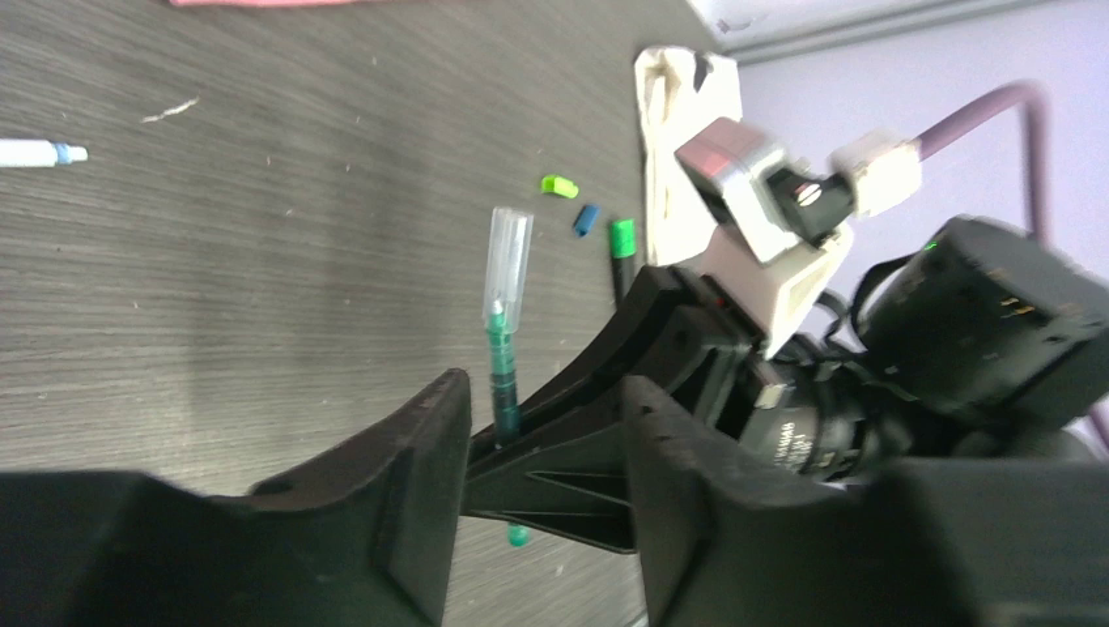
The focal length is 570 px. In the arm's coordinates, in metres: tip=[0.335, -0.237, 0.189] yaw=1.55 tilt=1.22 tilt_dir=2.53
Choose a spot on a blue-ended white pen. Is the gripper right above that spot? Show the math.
Blue-ended white pen: at (25, 153)
Spot straight below the gripper: (216, 361)
Offset right in the picture ≈ -0.066 m
Offset up in the picture ≈ 0.073 m
Picture right, in the arm's axes = (cos(yaw), sin(yaw)) = (cos(1.55), sin(1.55)) = (0.021, 1.000)
Picture up, in the arm's axes = (-sin(yaw), cos(yaw)) = (-1.000, 0.021)
Move = offset right · picture right + offset up · picture up = -0.066 · (0.021, 1.000) + 0.073 · (-1.000, 0.021) = (-0.074, -0.064) m
Target = tip + move = (0.335, -0.237) + (-0.074, -0.064) = (0.261, -0.301) m
Distance to move = √((-0.074)² + (-0.064)²) = 0.098 m
Lined up (within 0.02 m)? 0.098 ≥ 0.02, so no
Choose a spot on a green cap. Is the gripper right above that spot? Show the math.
Green cap: at (621, 229)
Spot straight below the gripper: (216, 361)
Offset right in the picture ≈ 0.344 m
Offset up in the picture ≈ 0.106 m
Picture right, in the arm's axes = (cos(yaw), sin(yaw)) = (cos(1.55), sin(1.55)) = (0.021, 1.000)
Picture up, in the arm's axes = (-sin(yaw), cos(yaw)) = (-1.000, 0.021)
Move = offset right · picture right + offset up · picture up = 0.344 · (0.021, 1.000) + 0.106 · (-1.000, 0.021) = (-0.099, 0.346) m
Target = tip + move = (0.335, -0.237) + (-0.099, 0.346) = (0.236, 0.109) m
Distance to move = √((-0.099)² + 0.346²) = 0.360 m
Lined up (within 0.02 m)? 0.360 ≥ 0.02, so no
